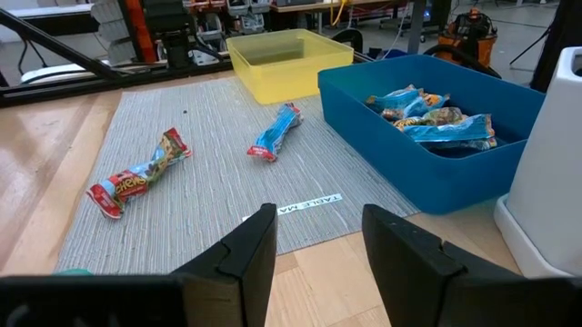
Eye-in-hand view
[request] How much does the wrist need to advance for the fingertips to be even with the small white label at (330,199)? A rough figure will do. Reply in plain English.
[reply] About 0.17 meters, forward only.
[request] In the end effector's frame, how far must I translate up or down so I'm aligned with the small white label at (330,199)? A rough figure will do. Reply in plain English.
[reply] Go 0.08 meters down.
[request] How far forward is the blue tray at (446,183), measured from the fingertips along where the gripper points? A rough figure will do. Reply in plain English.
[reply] The blue tray at (446,183): 0.12 meters.
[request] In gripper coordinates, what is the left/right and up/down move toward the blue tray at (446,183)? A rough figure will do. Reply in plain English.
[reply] Go 0.11 meters to the right and 0.04 meters down.
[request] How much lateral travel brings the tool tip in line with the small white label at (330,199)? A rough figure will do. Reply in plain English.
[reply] 0.03 meters to the right, more or less.
